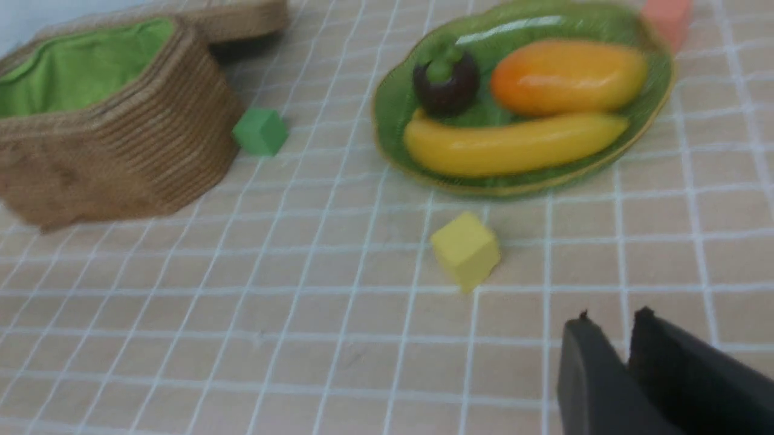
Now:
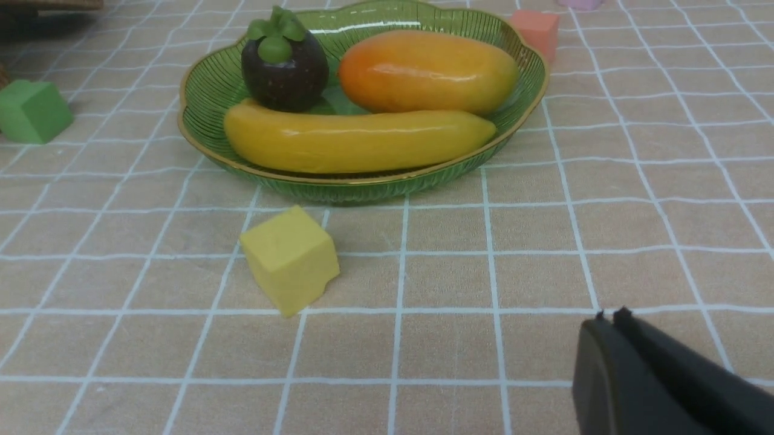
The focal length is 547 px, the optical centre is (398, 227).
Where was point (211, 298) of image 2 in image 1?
[411, 278]
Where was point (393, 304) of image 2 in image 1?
[542, 284]
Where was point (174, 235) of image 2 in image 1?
[378, 230]
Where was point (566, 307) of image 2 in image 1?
[682, 284]
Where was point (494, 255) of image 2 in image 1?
[624, 241]
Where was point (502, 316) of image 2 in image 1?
[629, 292]
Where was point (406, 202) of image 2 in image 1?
[550, 195]
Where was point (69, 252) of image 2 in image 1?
[310, 246]
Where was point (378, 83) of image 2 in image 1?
[522, 96]
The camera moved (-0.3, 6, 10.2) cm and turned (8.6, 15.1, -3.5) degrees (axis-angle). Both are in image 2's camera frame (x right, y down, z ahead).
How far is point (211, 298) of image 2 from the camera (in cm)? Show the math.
Match in image 1: (411, 278)
Lens distortion: small
Corrected for the turn = (411, 278) rotated by (-8.6, -15.1, 3.5) degrees = (256, 362)
Shift in y = 362 - 298 = 64 px
Pixels from centre = 362 - 227 = 135 px
Depth = (focal length * move down - pixels from centre * move ahead) / shift = (547 * 6 - 135 * 10.2) / 64 = (3282 - 1377) / 64 = 1905 / 64 = 29.8 cm
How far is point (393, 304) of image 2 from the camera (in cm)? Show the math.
Match in image 1: (542, 284)
Lens distortion: small
Corrected for the turn = (542, 284) rotated by (-8.6, -15.1, 3.5) degrees = (390, 370)
Shift in y = 370 - 304 = 66 px
Pixels from centre = 370 - 227 = 143 px
Depth = (focal length * move down - pixels from centre * move ahead) / shift = (547 * 6 - 143 * 10.2) / 66 = (3282 - 1458.6) / 66 = 1823.4 / 66 = 27.6 cm
